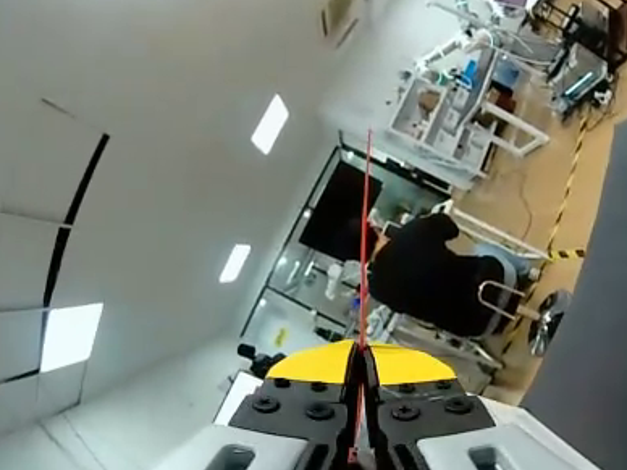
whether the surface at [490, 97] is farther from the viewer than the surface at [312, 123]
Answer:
nope
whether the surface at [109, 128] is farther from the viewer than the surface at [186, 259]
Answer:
nope
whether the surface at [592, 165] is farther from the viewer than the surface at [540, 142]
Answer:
nope
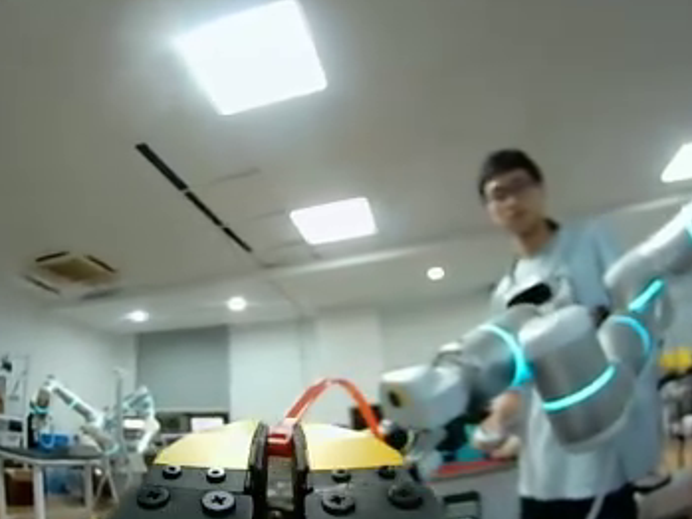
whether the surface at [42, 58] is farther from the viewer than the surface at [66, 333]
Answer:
nope
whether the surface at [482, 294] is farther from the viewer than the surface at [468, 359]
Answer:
yep
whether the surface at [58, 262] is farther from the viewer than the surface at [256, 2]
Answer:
yep
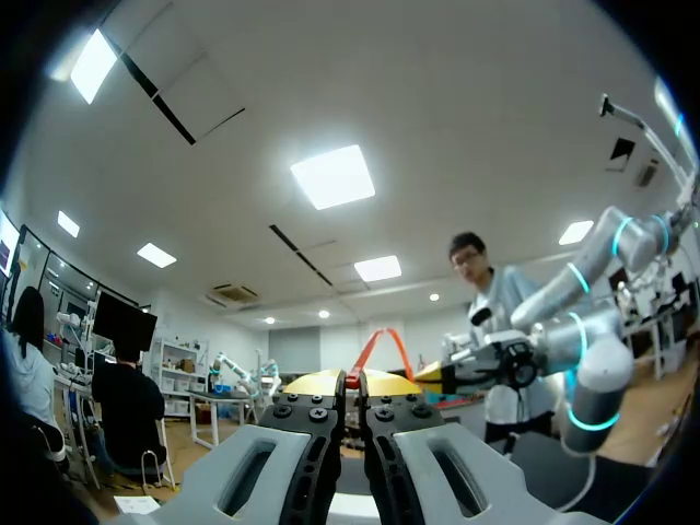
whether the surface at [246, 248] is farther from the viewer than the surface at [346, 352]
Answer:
nope
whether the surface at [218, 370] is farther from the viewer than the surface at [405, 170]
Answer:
yep
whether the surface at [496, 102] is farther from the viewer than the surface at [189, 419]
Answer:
nope
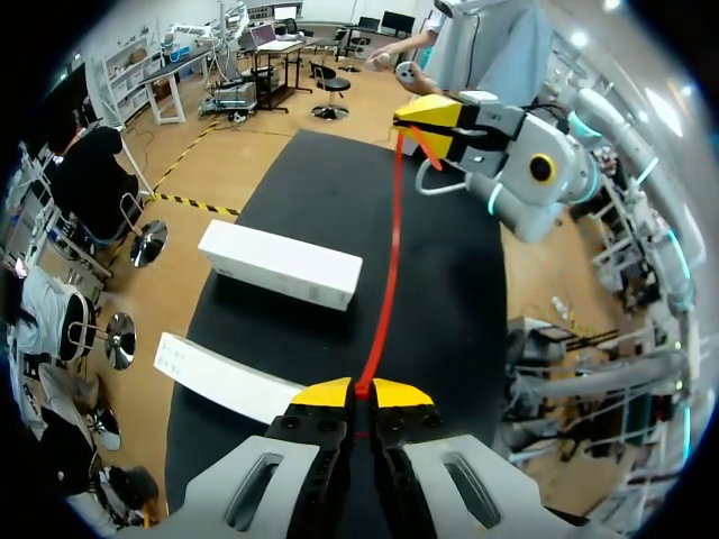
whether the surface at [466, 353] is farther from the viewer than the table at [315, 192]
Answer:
nope
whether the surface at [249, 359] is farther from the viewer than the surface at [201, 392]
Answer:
yep
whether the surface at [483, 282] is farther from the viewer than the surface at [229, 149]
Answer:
nope
